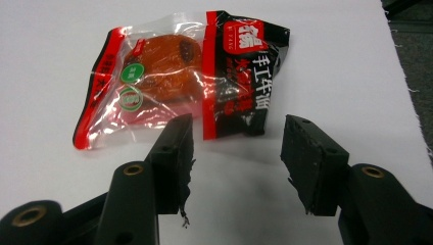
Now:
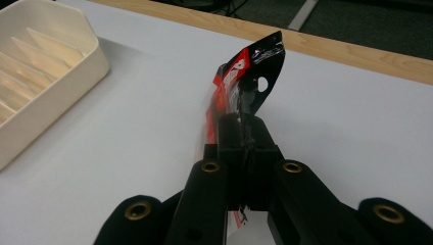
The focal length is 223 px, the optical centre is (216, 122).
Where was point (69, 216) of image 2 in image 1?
out of view
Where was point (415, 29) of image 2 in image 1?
out of view
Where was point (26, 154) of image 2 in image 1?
out of view
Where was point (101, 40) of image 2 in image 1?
out of view
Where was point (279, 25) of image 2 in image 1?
out of view
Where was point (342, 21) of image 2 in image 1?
out of view
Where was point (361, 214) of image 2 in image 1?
on the gripper
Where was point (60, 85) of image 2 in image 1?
out of view
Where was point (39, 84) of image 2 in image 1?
out of view
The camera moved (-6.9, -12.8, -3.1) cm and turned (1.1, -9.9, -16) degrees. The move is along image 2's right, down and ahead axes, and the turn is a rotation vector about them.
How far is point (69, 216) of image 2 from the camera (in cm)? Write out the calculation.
In image 1: out of view, so can't triangulate
Depth ≈ 23.4 cm
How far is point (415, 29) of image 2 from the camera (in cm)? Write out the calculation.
In image 1: out of view, so can't triangulate
Depth ≈ 125.4 cm
